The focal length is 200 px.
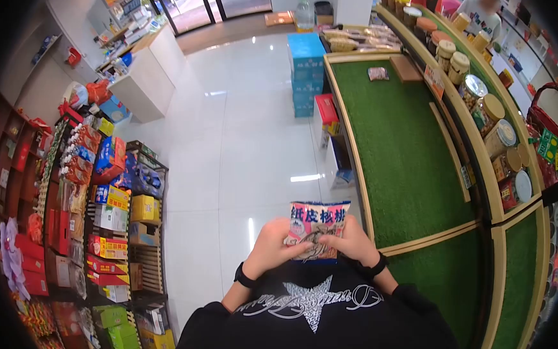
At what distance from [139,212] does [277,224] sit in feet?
4.709

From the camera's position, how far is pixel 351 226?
303 mm

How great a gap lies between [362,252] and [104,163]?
152.4 centimetres

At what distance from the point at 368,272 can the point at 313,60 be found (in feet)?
4.171

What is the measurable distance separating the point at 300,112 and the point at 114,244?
69.40 inches

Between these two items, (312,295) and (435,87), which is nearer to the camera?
(312,295)

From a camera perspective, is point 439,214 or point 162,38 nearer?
point 439,214

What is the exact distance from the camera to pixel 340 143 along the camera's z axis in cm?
117.3

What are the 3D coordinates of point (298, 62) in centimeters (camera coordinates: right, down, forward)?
(12.5, -75.5, 117.4)

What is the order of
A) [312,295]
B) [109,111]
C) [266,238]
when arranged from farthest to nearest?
1. [109,111]
2. [266,238]
3. [312,295]

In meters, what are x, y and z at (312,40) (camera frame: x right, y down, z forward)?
(0.240, -0.983, 1.179)

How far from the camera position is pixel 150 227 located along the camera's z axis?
1310 mm

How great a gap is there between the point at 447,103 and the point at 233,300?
850mm

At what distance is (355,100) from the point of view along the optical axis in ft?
3.169

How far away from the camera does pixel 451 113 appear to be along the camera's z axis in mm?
455

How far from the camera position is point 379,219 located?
2.440 ft

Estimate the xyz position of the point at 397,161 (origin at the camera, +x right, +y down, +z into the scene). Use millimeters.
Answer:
(573, -61, 824)

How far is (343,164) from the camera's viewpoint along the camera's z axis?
3.910 feet

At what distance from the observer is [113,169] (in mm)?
1008

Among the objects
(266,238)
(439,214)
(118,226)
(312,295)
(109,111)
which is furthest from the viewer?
(109,111)

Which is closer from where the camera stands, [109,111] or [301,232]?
[301,232]

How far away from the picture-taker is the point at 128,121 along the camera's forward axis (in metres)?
2.053

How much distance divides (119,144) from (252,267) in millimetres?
1412
